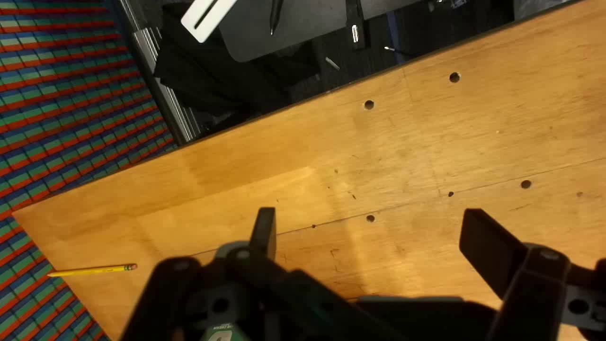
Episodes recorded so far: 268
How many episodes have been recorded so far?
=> So far, 268 episodes have been recorded.
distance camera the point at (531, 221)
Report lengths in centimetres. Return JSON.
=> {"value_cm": 36.0}
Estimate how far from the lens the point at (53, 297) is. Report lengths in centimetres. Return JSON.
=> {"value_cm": 71.9}
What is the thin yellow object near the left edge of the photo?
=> It is a yellow pencil.
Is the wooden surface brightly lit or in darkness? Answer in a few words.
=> Brightly lit
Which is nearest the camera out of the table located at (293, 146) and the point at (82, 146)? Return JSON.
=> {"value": "table located at (293, 146)"}
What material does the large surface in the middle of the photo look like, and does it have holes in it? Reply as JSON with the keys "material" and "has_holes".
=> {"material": "wood", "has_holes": true}
